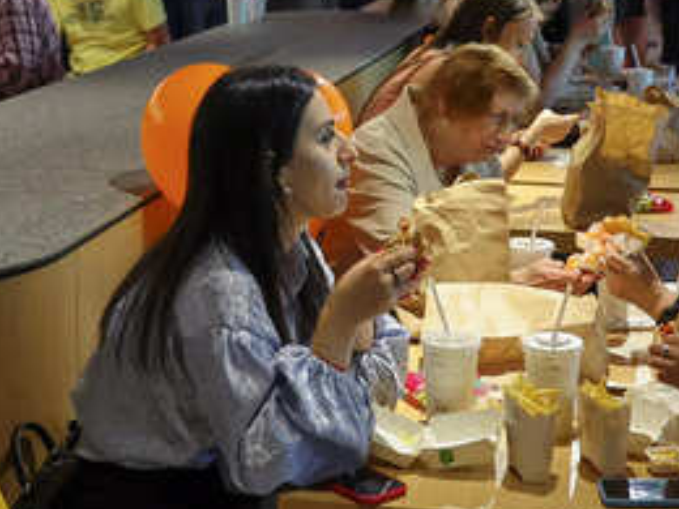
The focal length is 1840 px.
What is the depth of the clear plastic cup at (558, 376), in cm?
299.4
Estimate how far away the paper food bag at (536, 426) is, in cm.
278.5
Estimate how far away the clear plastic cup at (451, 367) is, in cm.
306.2
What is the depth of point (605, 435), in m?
2.822
